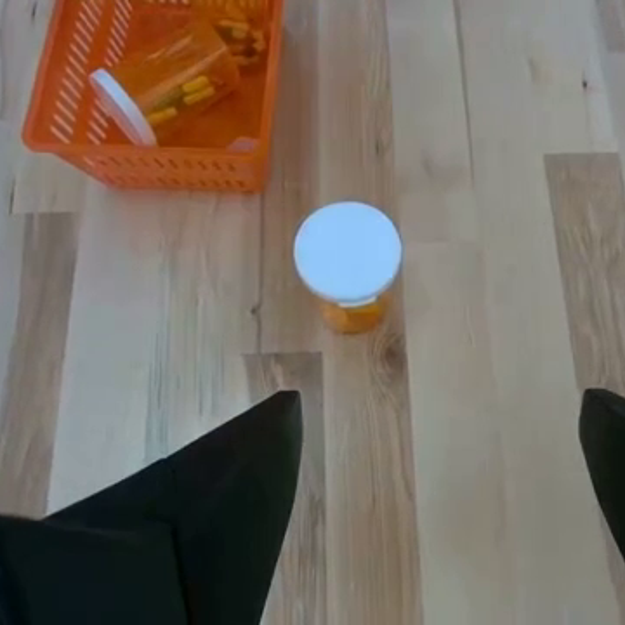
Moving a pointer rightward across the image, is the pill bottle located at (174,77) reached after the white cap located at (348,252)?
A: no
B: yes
A: no
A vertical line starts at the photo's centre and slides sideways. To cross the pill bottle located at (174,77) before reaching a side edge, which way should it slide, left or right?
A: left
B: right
A: left
